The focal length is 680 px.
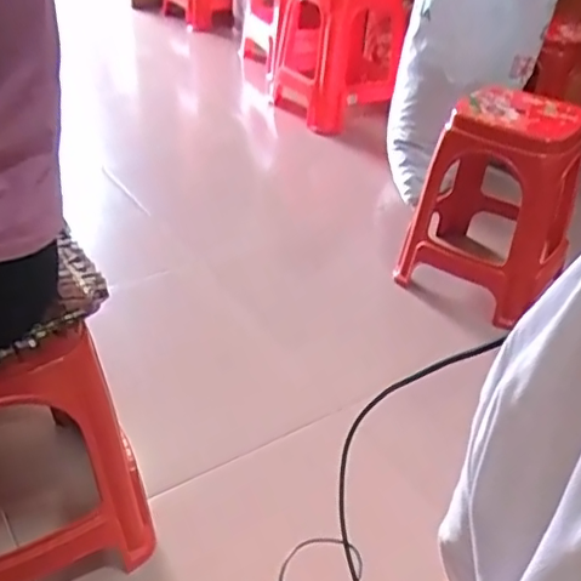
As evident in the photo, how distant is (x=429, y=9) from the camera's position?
6.517ft

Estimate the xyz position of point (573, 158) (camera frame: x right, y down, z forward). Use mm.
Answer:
(610, -285, 1469)

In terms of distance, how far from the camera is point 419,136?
2.067m

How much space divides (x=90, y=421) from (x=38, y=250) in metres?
0.297

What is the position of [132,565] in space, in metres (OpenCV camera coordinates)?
(-0.235, 0.411, 1.008)

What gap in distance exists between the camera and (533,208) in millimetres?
1478

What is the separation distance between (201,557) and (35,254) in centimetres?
59.0

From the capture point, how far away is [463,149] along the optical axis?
1.545 meters

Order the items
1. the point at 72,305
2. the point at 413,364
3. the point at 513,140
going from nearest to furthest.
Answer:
the point at 72,305
the point at 513,140
the point at 413,364

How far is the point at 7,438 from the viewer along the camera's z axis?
1.103 metres

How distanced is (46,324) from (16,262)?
0.106 meters

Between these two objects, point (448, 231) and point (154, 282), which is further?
point (448, 231)

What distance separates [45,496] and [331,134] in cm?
176.4

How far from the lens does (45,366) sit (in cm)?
78.7

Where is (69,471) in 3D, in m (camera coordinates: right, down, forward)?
(-0.390, 0.320, 1.207)

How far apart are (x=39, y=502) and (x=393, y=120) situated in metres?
1.480

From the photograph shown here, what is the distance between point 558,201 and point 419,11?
836mm

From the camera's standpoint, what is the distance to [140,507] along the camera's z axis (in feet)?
3.360

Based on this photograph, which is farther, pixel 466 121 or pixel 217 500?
pixel 466 121

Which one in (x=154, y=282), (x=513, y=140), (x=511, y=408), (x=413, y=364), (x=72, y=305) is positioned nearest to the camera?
(x=511, y=408)

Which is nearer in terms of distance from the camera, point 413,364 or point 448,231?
point 448,231

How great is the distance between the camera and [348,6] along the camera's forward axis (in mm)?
2491

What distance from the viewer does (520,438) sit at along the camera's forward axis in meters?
0.286
